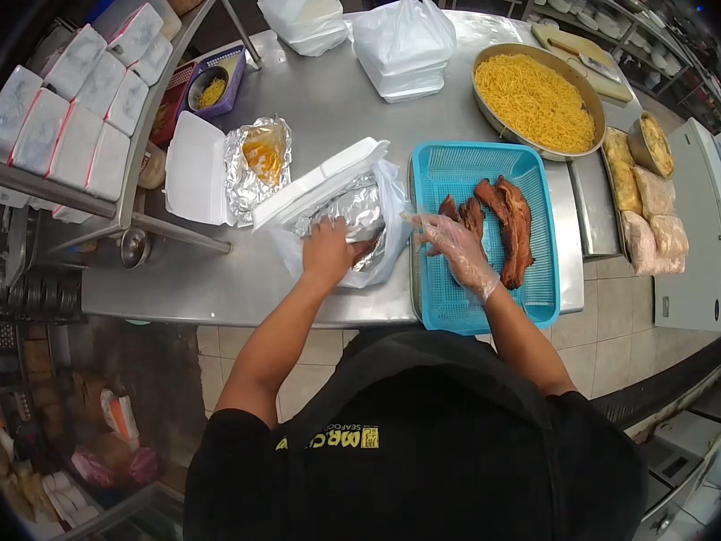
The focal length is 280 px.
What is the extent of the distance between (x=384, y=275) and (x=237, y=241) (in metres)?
0.395

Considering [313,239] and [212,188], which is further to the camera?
[212,188]

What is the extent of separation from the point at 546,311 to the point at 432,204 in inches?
14.07

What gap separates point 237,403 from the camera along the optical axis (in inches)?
11.16

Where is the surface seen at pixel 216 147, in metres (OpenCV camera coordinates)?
(-0.396, -0.339, 0.630)

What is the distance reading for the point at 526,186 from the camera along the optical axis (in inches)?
21.68

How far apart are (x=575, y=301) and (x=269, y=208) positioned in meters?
0.741

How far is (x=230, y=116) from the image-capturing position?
740 millimetres

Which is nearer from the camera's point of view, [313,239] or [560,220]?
[313,239]

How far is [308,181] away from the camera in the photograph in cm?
44.1

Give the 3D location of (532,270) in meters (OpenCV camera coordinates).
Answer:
(0.402, -0.002, 0.560)

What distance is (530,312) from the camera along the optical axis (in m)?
0.536

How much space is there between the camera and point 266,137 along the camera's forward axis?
676mm

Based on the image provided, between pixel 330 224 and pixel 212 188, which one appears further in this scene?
pixel 212 188

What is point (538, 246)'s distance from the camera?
0.537 m

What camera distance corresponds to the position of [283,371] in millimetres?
382

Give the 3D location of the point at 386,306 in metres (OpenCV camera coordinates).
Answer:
(0.059, 0.082, 0.631)

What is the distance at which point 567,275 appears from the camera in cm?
57.2

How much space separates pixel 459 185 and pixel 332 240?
1.096 ft

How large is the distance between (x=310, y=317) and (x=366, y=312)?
8.18 inches

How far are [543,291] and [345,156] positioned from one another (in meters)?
0.495
